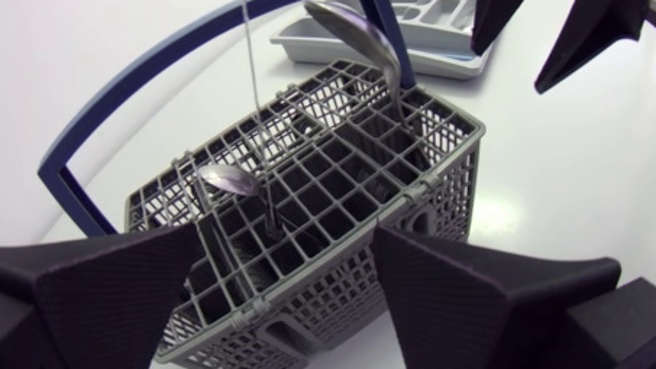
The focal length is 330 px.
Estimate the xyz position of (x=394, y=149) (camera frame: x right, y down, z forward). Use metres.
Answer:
(0.040, -0.020, 0.193)

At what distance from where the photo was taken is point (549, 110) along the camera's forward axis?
31.2 cm

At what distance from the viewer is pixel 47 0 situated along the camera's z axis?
0.350 metres

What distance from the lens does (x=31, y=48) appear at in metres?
0.356

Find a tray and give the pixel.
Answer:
(429,19)

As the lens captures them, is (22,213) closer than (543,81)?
No

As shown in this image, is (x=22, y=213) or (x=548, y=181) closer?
(x=548, y=181)

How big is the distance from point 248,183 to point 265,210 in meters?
0.020

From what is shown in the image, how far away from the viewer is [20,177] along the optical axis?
1.293 ft

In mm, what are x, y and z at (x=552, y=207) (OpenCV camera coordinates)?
(201, 26, 245)

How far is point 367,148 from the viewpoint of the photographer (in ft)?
0.648

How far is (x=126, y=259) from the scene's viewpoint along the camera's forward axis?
0.061 m

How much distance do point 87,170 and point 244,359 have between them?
0.549 metres

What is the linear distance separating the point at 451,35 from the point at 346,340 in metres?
0.410

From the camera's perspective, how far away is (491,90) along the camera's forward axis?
364 mm

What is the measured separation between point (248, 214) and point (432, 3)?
487mm

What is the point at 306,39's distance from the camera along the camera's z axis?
0.477 m

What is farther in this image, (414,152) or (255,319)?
(414,152)
